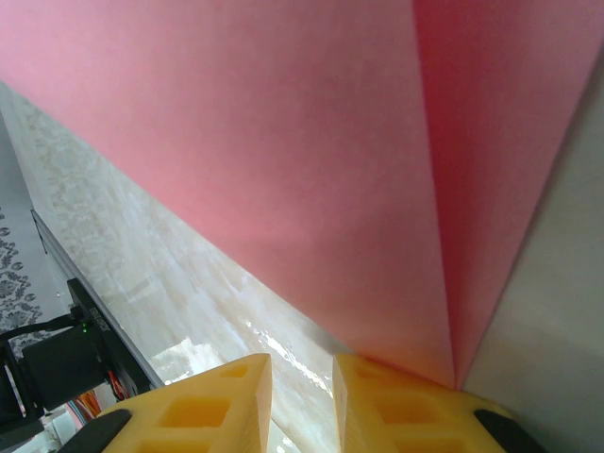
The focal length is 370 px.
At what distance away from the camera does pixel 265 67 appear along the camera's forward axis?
7.5 centimetres

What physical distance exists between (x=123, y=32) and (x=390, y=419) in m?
0.139

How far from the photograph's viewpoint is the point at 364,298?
0.253 ft

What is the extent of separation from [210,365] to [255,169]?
11.3cm

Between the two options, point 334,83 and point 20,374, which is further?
point 20,374

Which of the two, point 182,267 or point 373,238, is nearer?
point 373,238

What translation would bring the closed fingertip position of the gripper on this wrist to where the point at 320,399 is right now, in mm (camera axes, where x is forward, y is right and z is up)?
(13, 5, -14)

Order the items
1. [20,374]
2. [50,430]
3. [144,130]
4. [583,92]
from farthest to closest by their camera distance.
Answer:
1. [50,430]
2. [20,374]
3. [144,130]
4. [583,92]

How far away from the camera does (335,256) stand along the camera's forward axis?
7.9cm

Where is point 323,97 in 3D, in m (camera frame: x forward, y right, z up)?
(0.067, 0.004, 0.024)

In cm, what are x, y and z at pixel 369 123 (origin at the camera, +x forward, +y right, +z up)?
(6.2, 1.1, 1.8)

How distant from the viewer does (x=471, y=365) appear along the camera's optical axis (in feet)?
0.216

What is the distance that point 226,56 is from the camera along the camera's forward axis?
0.084 metres

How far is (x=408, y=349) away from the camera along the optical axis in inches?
2.92

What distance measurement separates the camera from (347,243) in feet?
0.245

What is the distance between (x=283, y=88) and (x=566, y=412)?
73 mm

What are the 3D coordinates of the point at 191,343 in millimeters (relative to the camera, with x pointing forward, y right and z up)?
(178, -53, -54)

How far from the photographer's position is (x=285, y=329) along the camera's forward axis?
0.109 metres

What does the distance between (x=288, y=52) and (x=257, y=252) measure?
0.053 metres

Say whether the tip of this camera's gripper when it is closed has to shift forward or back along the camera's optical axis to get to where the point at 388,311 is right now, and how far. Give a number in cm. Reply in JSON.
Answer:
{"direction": "back", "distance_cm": 1.9}

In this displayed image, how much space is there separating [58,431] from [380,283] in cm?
135.5

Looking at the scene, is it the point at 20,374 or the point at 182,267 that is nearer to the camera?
the point at 182,267

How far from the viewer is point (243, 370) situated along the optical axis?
8.1 centimetres

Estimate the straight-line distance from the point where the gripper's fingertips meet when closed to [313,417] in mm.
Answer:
29

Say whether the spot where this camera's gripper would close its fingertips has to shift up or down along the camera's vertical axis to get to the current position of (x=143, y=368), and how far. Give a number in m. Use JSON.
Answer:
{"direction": "down", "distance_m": 0.072}

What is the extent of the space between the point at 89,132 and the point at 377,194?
0.174 metres

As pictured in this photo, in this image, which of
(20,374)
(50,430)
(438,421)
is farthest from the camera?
(50,430)
